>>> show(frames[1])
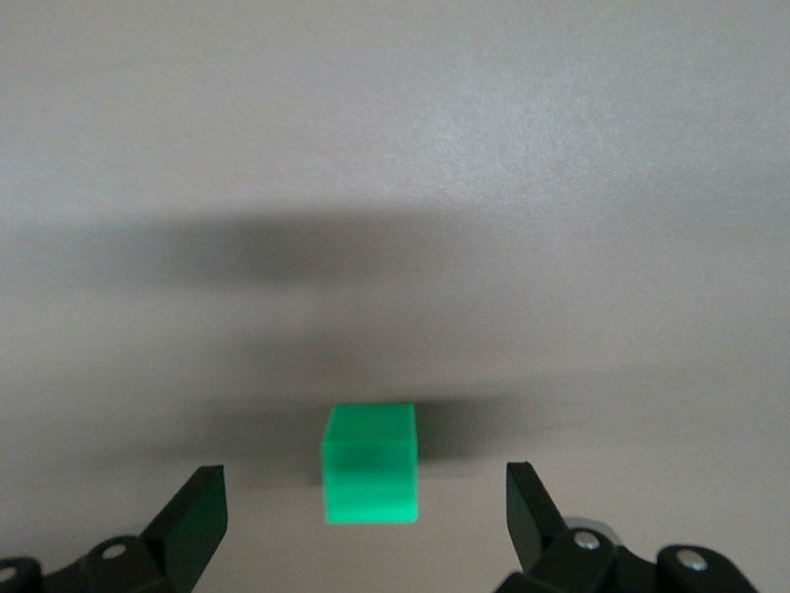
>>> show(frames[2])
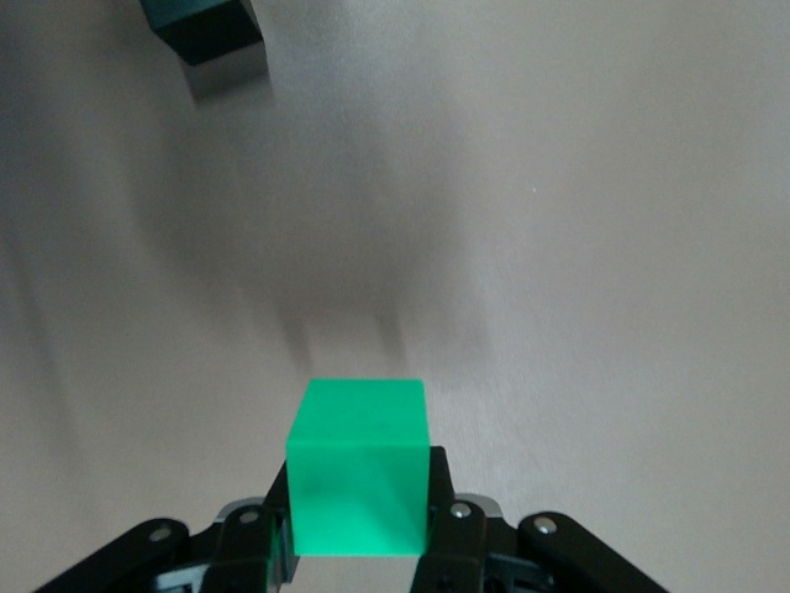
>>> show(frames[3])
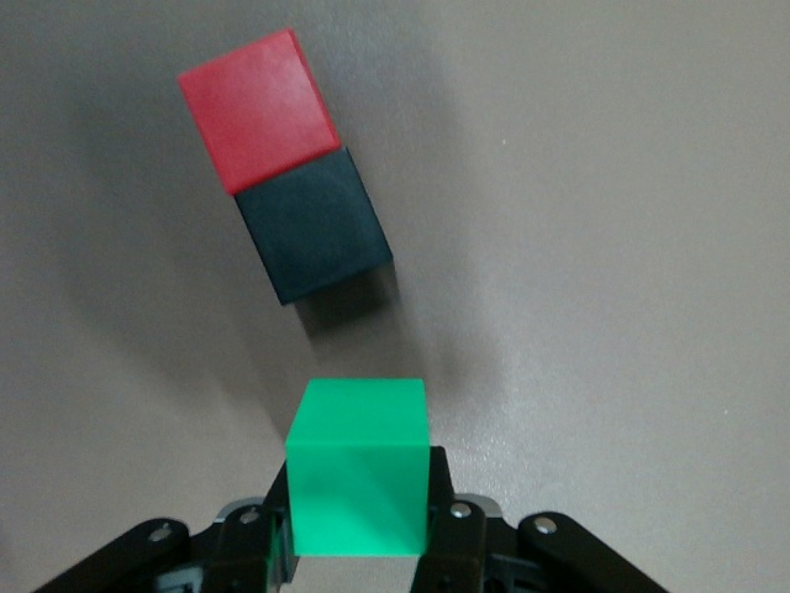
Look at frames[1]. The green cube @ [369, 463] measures 1.4 in across.
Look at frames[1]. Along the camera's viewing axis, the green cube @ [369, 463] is 6.8 in out.
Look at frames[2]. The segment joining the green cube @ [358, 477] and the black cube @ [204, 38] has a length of 7.0 in.
